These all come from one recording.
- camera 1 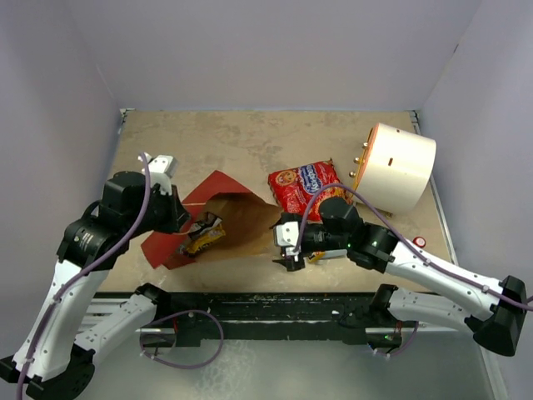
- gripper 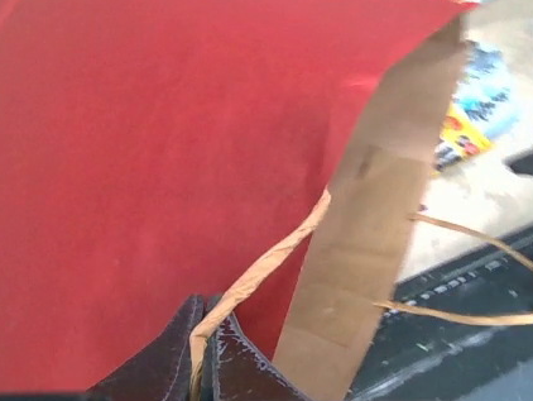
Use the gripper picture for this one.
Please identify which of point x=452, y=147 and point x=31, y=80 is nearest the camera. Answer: Point x=31, y=80
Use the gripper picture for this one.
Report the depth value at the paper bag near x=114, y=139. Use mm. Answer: 194 millimetres
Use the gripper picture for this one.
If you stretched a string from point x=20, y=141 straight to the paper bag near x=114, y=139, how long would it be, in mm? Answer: 41 millimetres
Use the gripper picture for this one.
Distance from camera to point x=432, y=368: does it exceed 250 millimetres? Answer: Yes
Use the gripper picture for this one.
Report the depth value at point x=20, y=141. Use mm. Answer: 197 millimetres
